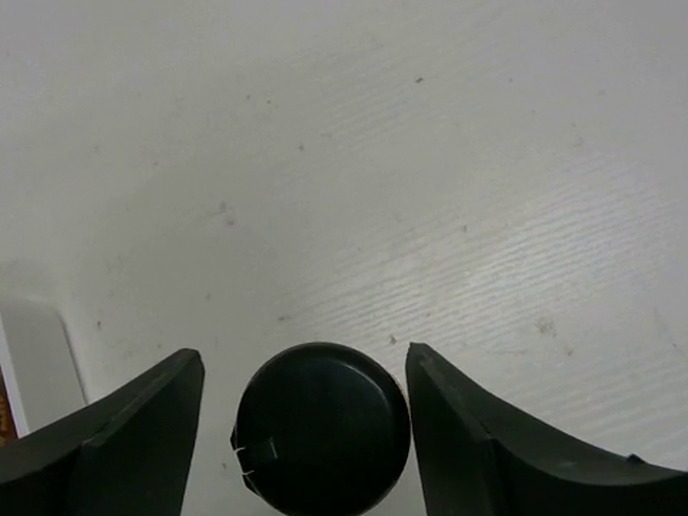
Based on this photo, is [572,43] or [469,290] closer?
[469,290]

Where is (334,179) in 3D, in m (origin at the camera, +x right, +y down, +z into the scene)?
(-0.004, -0.034, 0.250)

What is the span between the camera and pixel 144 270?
0.821 ft

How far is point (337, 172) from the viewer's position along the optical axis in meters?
0.251

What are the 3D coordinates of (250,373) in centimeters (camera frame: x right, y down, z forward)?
(-4.0, 4.9, 23.4)

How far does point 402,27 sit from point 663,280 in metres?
0.157

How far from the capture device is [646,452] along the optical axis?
21.1 cm

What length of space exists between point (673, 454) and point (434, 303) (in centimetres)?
10.5

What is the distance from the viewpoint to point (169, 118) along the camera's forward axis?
26.7 centimetres

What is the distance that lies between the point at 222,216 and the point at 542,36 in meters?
0.164

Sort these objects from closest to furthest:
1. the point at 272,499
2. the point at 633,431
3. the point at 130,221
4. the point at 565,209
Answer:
the point at 272,499 < the point at 633,431 < the point at 565,209 < the point at 130,221

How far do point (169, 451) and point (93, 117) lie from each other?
212mm

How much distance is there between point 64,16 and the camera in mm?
289

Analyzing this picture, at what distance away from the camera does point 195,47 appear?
275 mm

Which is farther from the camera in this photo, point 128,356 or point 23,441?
point 128,356

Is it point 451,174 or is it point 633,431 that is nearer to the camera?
point 633,431

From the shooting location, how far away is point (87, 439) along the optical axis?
8.3 centimetres

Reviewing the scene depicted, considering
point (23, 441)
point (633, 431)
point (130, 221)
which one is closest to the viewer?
point (23, 441)

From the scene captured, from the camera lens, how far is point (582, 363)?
8.69 inches

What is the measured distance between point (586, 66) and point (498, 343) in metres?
0.127

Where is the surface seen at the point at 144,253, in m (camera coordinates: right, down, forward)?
(-0.091, -0.002, 0.252)

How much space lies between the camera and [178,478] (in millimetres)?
120

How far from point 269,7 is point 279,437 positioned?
0.223 meters
